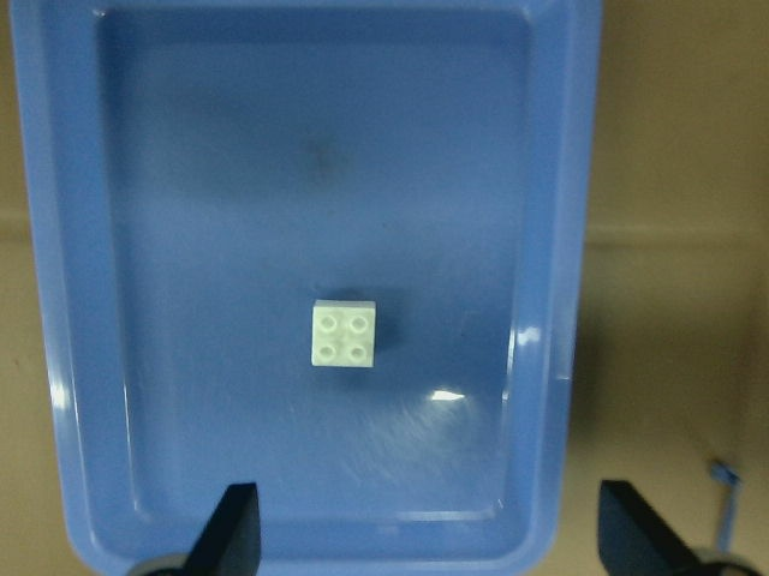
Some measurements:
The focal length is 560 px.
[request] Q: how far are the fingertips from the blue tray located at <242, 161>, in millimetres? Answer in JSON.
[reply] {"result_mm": 202}
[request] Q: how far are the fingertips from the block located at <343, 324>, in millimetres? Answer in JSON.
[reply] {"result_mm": 144}
